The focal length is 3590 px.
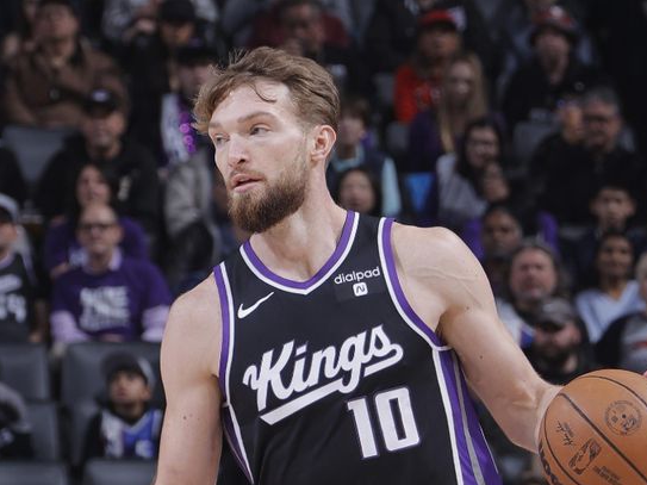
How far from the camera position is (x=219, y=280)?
8.50m

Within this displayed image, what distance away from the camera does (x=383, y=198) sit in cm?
2028

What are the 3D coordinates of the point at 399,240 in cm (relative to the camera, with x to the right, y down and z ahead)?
(18, -1, 852)

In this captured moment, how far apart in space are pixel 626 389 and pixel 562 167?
1364 centimetres

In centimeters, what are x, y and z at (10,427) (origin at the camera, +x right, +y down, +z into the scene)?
(-150, 89, 1726)

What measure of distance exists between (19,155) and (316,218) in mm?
13400

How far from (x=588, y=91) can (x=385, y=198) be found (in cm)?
224

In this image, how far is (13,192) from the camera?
20.8 meters

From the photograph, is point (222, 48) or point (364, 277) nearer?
point (364, 277)

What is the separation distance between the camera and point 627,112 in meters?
24.8

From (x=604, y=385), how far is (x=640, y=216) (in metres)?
13.4

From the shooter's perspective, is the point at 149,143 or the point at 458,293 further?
the point at 149,143

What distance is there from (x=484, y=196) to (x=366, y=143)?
0.85m

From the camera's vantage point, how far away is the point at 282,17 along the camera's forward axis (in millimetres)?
22311

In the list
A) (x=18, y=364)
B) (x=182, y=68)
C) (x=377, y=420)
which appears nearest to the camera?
(x=377, y=420)

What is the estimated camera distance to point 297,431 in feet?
26.8

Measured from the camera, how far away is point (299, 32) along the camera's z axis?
2207 cm

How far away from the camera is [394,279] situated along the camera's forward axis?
833 cm

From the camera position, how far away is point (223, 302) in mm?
8402

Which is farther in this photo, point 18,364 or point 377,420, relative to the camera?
point 18,364

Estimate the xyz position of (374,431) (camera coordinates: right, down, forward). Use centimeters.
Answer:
(12, 43, 814)

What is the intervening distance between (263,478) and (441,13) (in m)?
14.8

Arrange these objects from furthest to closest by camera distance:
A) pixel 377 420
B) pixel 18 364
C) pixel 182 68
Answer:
1. pixel 182 68
2. pixel 18 364
3. pixel 377 420
